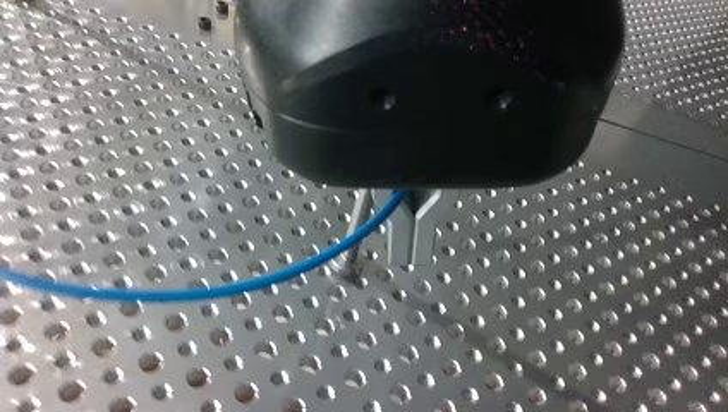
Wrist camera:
Q1. Looking at this photo, what's the depth of point [215, 48]?
A1. approximately 37.1 cm

Q2. How far into the scene is point [148, 124], counting from the camera?
A2. approximately 30.2 cm

Q3. If you stretched a string from point [177, 287] straight to point [23, 47], how long would it be?
A3. approximately 21.3 cm

Q4. Depth check: is point [141, 359] in front of point [285, 244] from the camera's point of view? Yes or no?
A4. yes

Q5. Give me the direct distance from point [148, 124] to point [215, 48].
A5. approximately 9.7 cm

Q6. How far into the scene is point [474, 356], counting from the camera?
A6. approximately 24.3 cm

Q7. does point [23, 47] sit closer to the lens than point [177, 287] does
Yes or no?
A7. no

Q8. How long would a straight line from point [141, 359] to point [285, 244] be?
A8. approximately 8.4 cm

